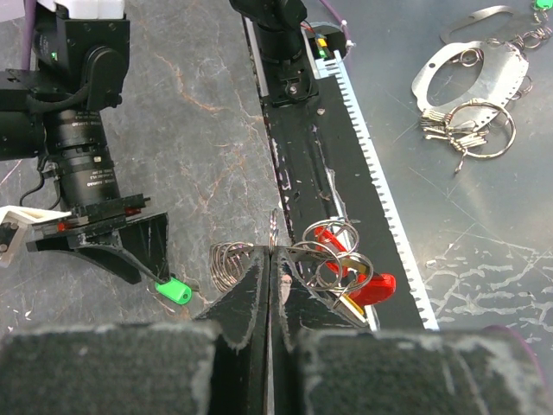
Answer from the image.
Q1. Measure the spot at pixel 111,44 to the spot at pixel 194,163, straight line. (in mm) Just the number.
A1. 211

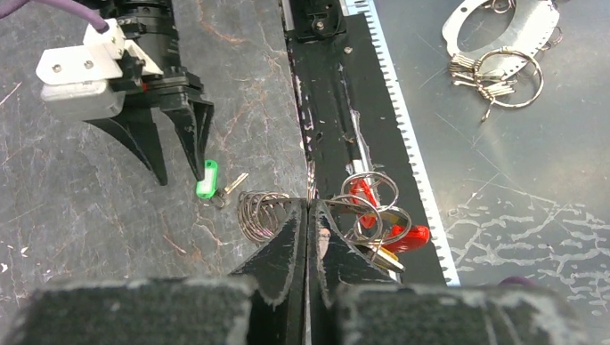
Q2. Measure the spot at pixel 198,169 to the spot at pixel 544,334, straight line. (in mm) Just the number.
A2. 374

